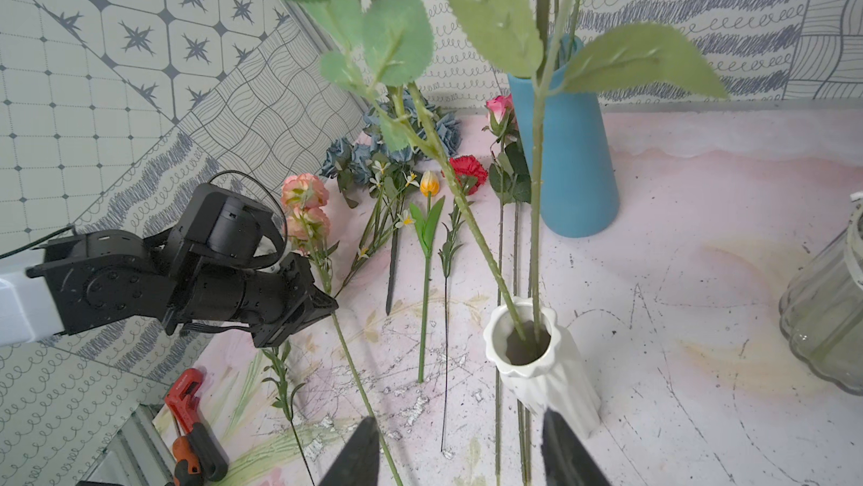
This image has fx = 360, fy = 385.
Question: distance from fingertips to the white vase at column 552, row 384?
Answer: 16.1 centimetres

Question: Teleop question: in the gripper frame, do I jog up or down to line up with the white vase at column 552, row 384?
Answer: down

